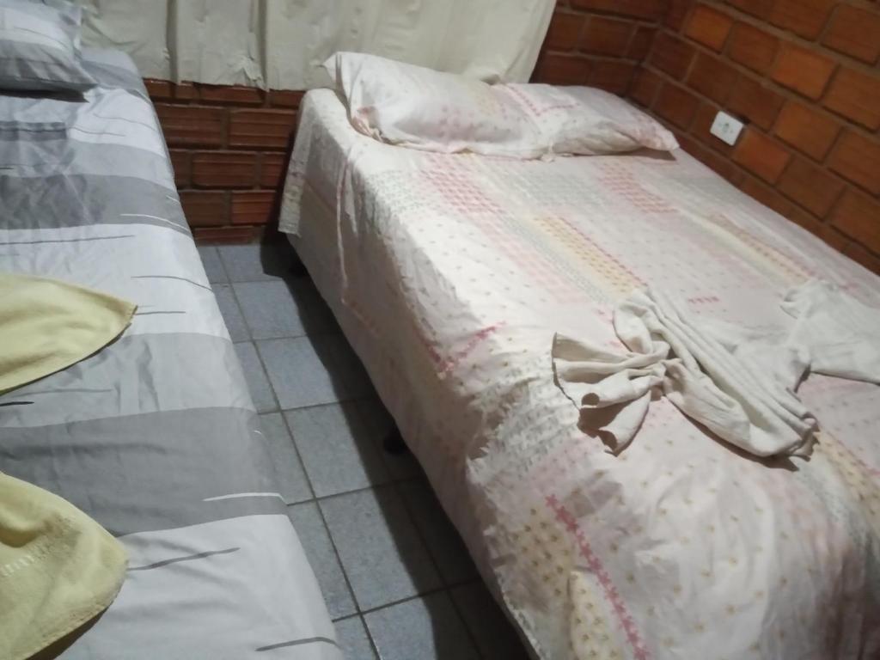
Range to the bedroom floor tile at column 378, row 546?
1.621 m.
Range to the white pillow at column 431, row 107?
1.907 m.
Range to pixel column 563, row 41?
2.337 m.
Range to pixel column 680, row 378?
1.351 m.
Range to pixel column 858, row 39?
1.934 m.
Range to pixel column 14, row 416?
1.087 m.
